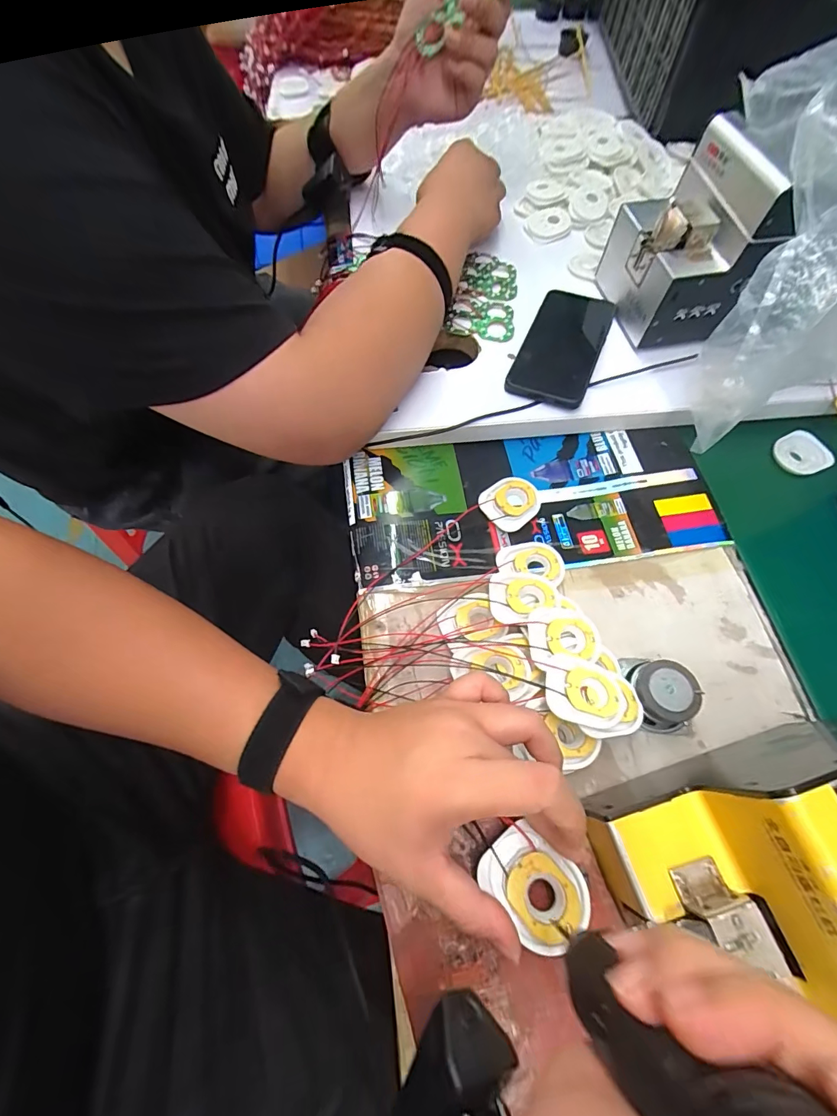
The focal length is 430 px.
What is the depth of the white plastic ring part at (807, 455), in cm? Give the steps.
Endpoints: (772, 454), (833, 454)
Real span ≈ 6.5 cm
Apparent span = 833 - 772 = 61 px
Distance = focal length × real span / apparent span = 430 × 6.5 / 61 = 45.8 cm
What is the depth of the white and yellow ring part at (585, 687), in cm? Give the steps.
Endpoints: (545, 695), (623, 695)
Real span ≈ 5.7 cm
Apparent span = 623 - 545 = 78 px
Distance = focal length × real span / apparent span = 430 × 5.7 / 78 = 31.4 cm
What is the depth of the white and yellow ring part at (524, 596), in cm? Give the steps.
Endpoints: (488, 597), (560, 597)
Real span ≈ 6.0 cm
Apparent span = 560 - 488 = 72 px
Distance = focal length × real span / apparent span = 430 × 6.0 / 72 = 35.8 cm
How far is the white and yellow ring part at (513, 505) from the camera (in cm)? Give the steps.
Endpoints: (489, 520), (534, 485)
Real span ≈ 5.5 cm
Apparent span = √((534 - 489)² + (520 - 485)²) = 57 px
Distance = focal length × real span / apparent span = 430 × 5.5 / 57 = 41.5 cm
